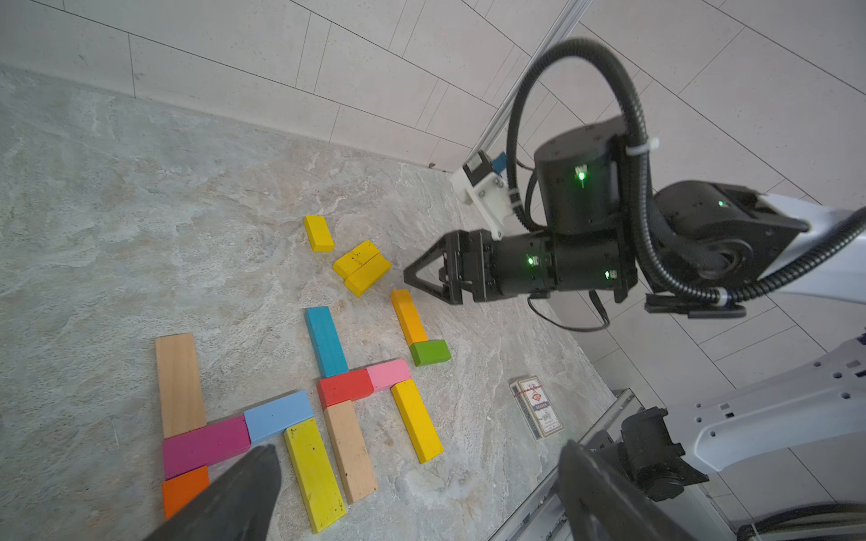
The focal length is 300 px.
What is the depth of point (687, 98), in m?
0.599
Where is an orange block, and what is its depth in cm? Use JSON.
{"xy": [181, 487], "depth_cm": 23.4}
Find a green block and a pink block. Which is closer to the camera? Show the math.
Green block: pixel (431, 352), depth ≈ 44.6 cm
Pink block: pixel (200, 447), depth ≈ 25.2 cm
Depths: 25.2 < 44.6
Answer: pink block
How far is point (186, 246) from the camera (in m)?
0.357
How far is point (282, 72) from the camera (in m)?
0.537
